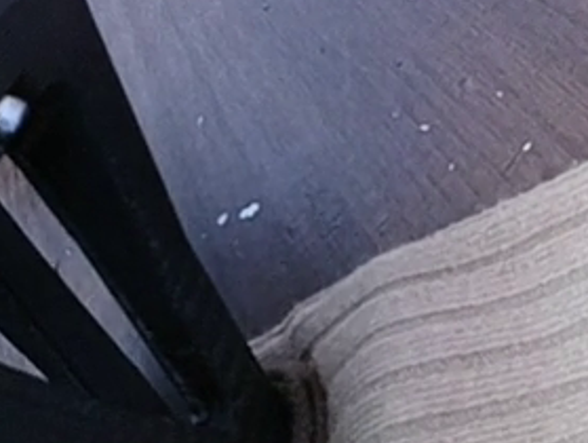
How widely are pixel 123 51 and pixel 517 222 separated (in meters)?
0.125

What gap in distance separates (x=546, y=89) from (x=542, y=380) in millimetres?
39

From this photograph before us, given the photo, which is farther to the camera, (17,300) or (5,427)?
(17,300)

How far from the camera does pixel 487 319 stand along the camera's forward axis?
0.086 metres

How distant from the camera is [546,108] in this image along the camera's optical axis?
9.2 cm

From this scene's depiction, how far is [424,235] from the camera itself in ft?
0.318

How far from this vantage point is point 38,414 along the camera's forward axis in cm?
6.9

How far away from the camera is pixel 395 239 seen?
0.100m

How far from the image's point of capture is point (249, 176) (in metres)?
0.129

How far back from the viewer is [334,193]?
0.372ft

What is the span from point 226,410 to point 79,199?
3.4 cm

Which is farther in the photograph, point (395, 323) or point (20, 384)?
point (395, 323)

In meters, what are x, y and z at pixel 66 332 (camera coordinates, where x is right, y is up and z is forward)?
(-0.037, -0.018, 0.111)

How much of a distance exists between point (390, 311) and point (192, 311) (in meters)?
0.026

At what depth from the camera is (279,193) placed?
12.2 cm

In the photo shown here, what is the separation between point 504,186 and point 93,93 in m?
0.053

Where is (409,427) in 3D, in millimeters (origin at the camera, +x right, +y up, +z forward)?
(15, -25, 86)

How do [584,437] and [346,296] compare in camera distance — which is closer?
[584,437]

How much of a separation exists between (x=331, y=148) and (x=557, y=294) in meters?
0.048

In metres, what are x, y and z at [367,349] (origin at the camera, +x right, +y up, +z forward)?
(0.010, -0.017, 0.095)

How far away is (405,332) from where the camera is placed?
92mm
